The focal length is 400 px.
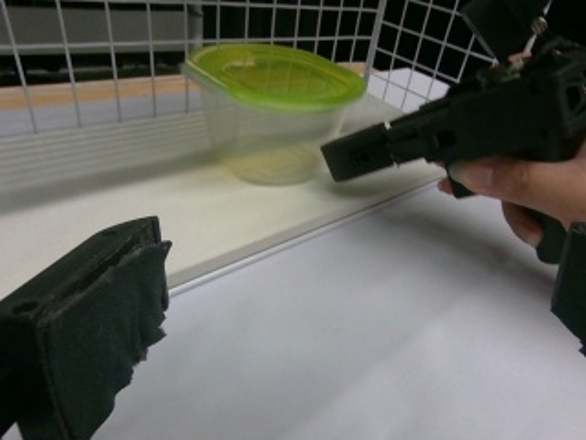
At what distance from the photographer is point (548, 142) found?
167mm

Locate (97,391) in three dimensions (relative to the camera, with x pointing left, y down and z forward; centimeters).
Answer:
(3.3, 2.9, 7.0)

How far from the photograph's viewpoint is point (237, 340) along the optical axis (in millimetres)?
180

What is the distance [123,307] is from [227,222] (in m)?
0.146

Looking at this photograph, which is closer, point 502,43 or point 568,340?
point 502,43

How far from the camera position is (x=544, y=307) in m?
0.221

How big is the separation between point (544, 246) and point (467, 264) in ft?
0.157

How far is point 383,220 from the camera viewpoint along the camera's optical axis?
0.269 m

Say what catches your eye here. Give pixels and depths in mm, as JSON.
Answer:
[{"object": "tub", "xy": [273, 110], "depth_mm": 213}]

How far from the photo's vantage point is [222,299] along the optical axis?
198 millimetres

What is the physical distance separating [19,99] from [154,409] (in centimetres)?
33.0

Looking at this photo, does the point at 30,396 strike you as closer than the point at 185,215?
Yes

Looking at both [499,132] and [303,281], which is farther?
[303,281]

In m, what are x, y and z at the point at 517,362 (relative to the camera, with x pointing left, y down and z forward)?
(-0.111, 0.070, 0.188)

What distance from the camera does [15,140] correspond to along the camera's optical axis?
0.843 ft

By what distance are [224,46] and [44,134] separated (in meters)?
0.129

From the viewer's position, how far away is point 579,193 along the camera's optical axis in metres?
0.170

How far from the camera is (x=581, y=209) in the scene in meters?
0.171
